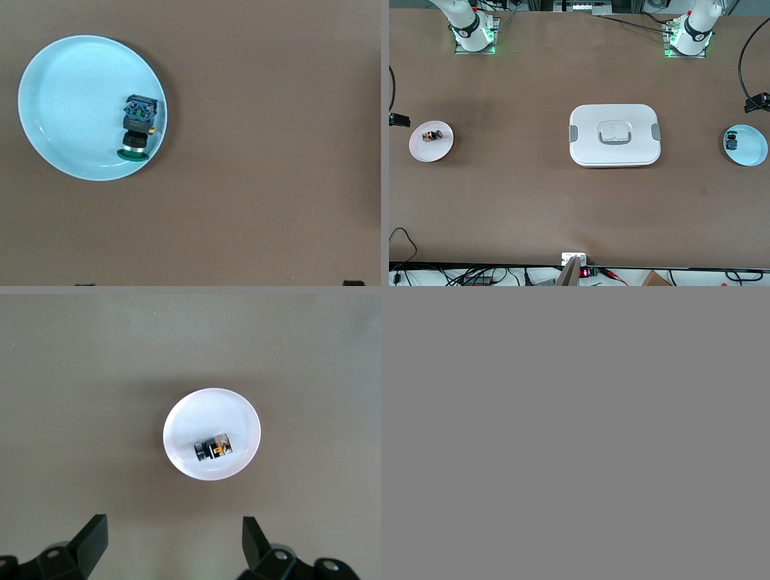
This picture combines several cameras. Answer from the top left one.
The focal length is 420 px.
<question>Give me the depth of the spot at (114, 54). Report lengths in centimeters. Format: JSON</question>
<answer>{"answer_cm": 52.6}</answer>
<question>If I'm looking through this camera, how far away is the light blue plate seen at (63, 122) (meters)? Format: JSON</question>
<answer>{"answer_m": 0.564}</answer>
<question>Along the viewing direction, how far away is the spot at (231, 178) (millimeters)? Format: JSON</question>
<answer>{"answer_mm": 555}</answer>
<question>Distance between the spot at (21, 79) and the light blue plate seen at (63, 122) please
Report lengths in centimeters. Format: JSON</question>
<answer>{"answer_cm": 7.1}</answer>
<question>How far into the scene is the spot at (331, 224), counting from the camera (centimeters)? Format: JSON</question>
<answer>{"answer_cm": 55.4}</answer>
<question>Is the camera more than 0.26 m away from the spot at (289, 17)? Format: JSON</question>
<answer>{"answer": true}</answer>
